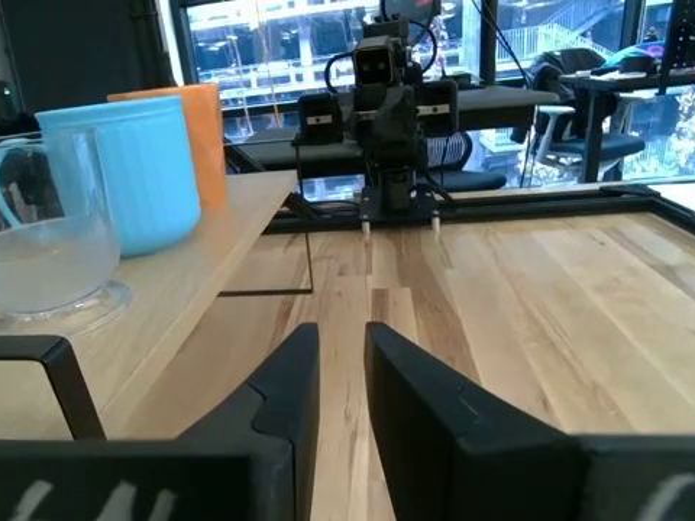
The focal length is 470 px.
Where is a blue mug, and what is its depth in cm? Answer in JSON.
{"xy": [141, 130], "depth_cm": 26.6}
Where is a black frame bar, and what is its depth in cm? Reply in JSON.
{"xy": [44, 349], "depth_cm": 13.1}
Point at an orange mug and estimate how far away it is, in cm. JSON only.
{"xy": [199, 94], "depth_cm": 35.9}
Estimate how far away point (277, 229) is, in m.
0.780
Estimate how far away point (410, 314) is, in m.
0.485
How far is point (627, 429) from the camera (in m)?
0.310
